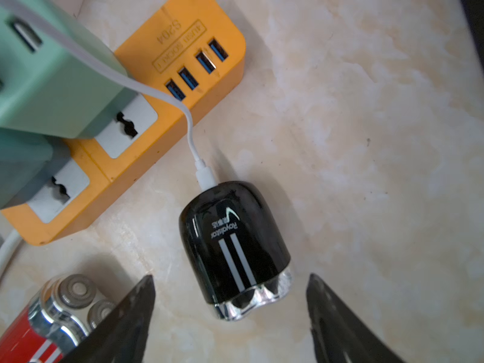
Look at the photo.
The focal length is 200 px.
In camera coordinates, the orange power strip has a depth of 0.110 metres.
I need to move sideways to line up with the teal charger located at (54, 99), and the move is 0.065 metres to the left.
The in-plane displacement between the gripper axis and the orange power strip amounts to 0.028 metres to the left and 0.101 metres up.
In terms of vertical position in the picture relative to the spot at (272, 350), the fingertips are further up.
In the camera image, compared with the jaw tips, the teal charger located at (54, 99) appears higher.
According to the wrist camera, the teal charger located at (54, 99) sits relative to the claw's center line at 0.078 metres up.
